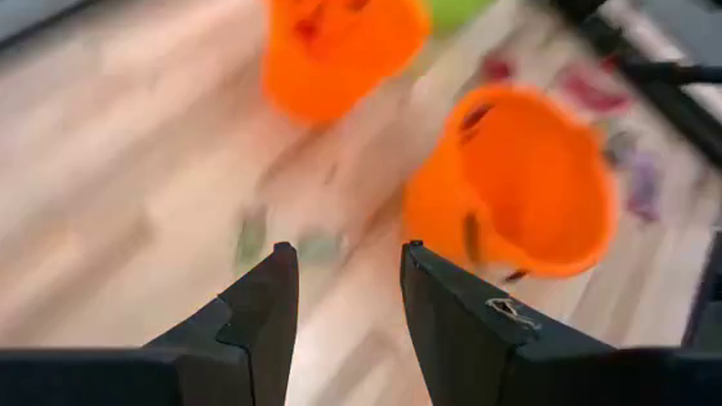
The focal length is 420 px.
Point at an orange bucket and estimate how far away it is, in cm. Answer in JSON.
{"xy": [508, 192], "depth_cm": 43.0}
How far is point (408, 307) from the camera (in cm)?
9.9
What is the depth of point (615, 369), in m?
0.040
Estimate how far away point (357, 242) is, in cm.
41.7
